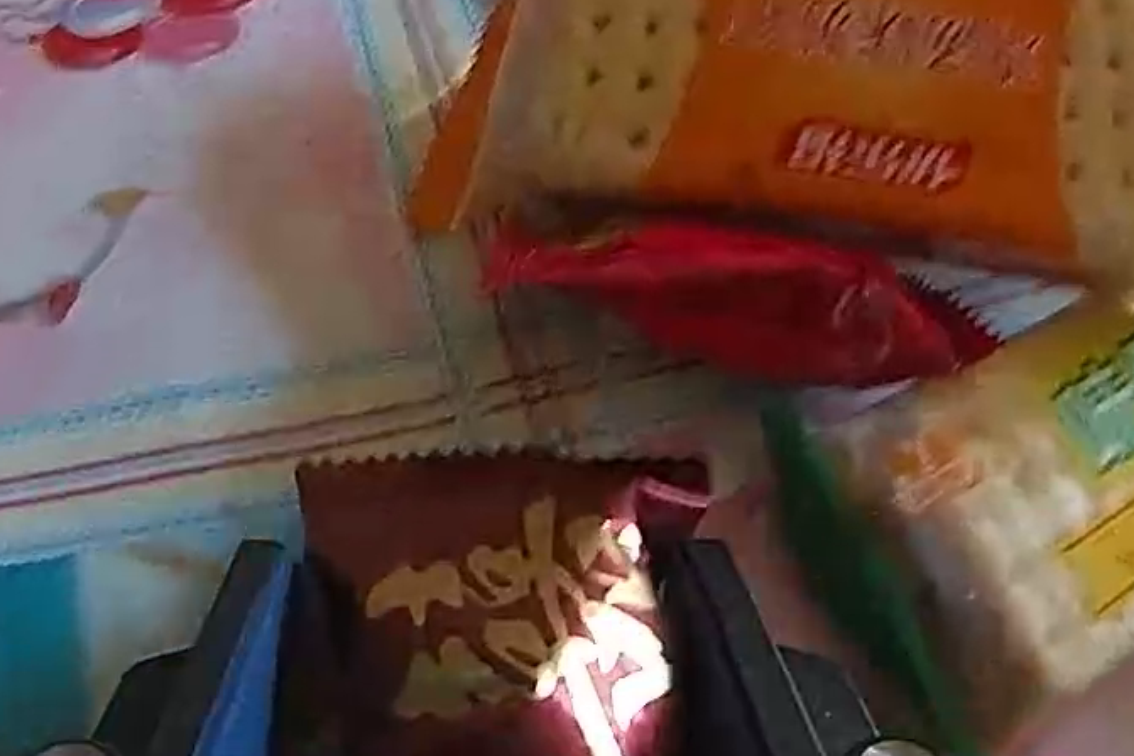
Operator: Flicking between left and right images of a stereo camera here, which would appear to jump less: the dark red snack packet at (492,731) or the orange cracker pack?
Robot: The orange cracker pack
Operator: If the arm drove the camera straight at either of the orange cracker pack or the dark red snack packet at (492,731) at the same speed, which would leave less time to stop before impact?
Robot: The dark red snack packet
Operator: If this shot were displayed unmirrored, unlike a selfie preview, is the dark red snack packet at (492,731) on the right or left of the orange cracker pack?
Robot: Left
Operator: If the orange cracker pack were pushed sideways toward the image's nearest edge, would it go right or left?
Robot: Right
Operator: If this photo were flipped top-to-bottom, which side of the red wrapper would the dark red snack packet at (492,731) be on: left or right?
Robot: Left
